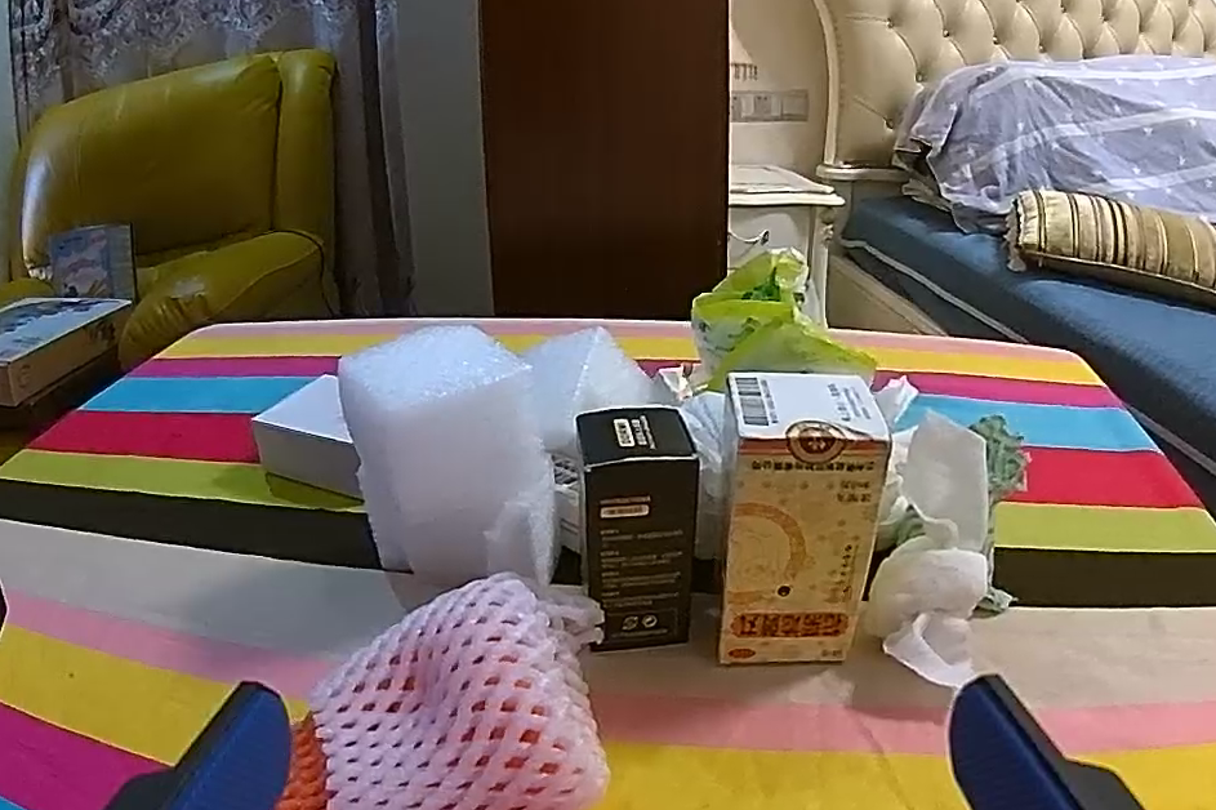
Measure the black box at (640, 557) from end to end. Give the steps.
Actual span ~ 9.2 cm
Edges: (635, 407), (644, 646)
Apparent span = sqrt((644 - 635)**2 + (646 - 407)**2) = 239 px
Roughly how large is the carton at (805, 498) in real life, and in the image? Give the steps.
Actual span ~ 10.8 cm
Edges: (800, 662), (810, 374)
Apparent span = sqrt((810 - 800)**2 + (662 - 374)**2) = 288 px
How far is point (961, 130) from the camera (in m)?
1.553
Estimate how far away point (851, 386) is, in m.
0.278
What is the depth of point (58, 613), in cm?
32.3
